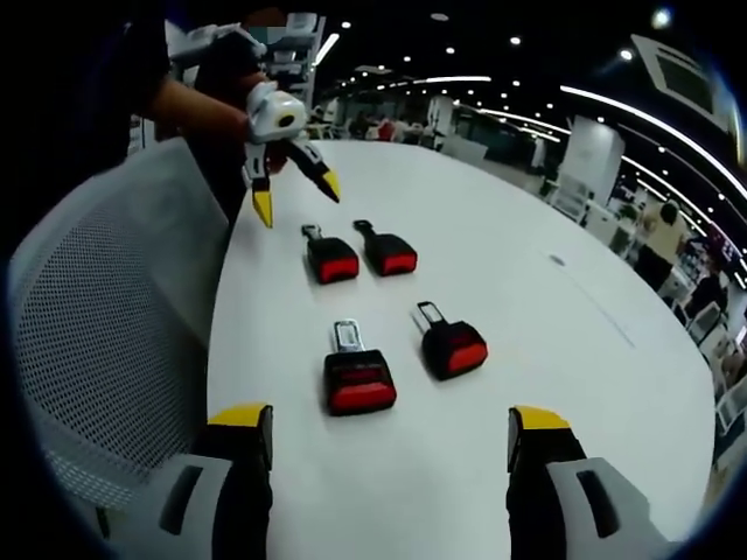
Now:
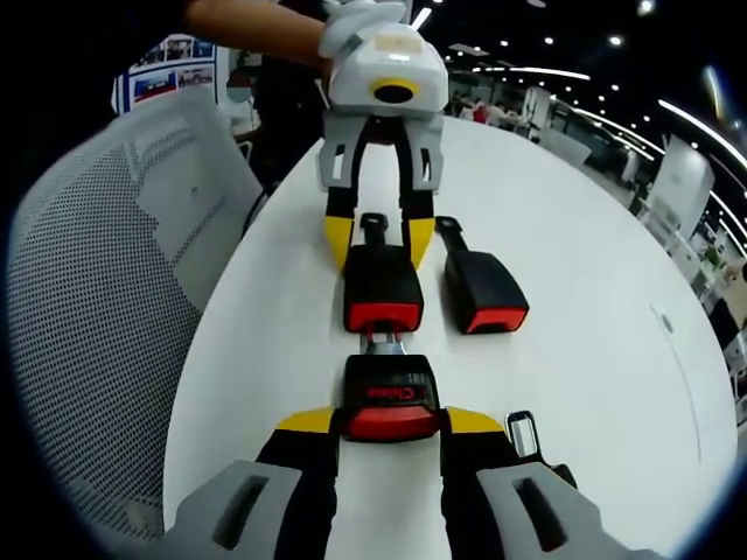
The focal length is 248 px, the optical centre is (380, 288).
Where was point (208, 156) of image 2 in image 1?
[190, 194]
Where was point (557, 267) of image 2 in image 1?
[445, 237]
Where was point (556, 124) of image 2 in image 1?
[460, 127]
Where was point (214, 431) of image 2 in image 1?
[246, 354]
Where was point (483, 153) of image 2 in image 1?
[386, 170]
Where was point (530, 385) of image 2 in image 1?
[432, 296]
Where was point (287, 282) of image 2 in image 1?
[269, 269]
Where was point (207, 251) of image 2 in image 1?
[200, 263]
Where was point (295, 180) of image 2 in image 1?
[248, 211]
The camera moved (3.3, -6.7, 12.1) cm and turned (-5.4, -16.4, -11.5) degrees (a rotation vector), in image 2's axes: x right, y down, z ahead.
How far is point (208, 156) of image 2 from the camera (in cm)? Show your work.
In image 1: (190, 194)
Lens distortion: too large to triangulate
Depth by eye ~ 20.9 cm
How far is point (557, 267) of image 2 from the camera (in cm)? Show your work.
In image 1: (445, 237)
Lens distortion: too large to triangulate
Depth by eye ~ 24.8 cm
